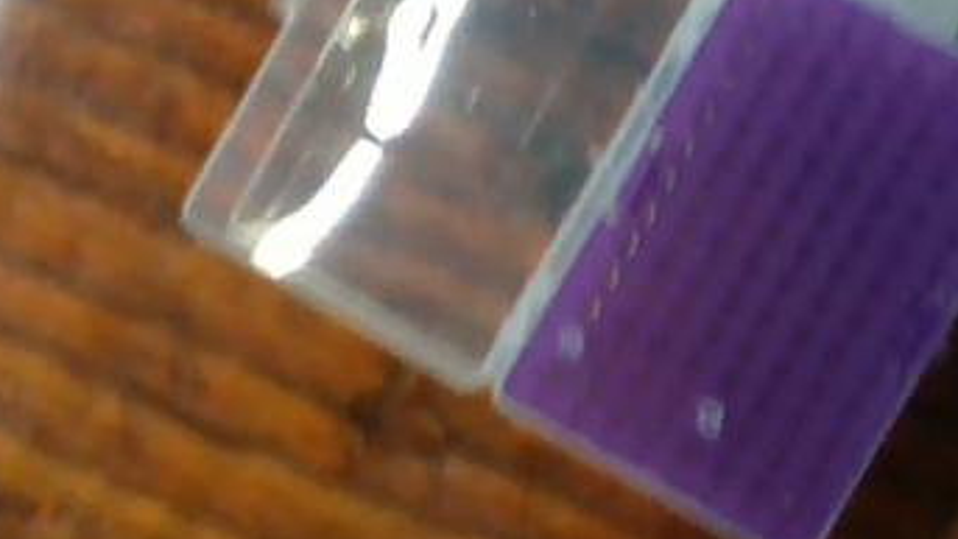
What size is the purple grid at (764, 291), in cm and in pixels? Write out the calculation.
Physical size ≈ 11.5 cm
Opposite edges: (651, 485), (913, 37)
Apparent size = sqrt((913 - 651)^2 + (485 - 37)^2) = 519 px
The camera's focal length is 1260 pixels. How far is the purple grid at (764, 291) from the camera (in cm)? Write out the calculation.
Depth = focal length * physical size / apparent size = 1260 * 11.5 / 519 = 27.9 cm
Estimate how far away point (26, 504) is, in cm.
33.1
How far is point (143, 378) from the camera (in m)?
0.33
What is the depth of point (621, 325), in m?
0.28
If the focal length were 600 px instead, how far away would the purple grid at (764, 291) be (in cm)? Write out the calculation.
Depth = focal length * physical size / apparent size = 600 * 11.5 / 519 = 13.3 cm
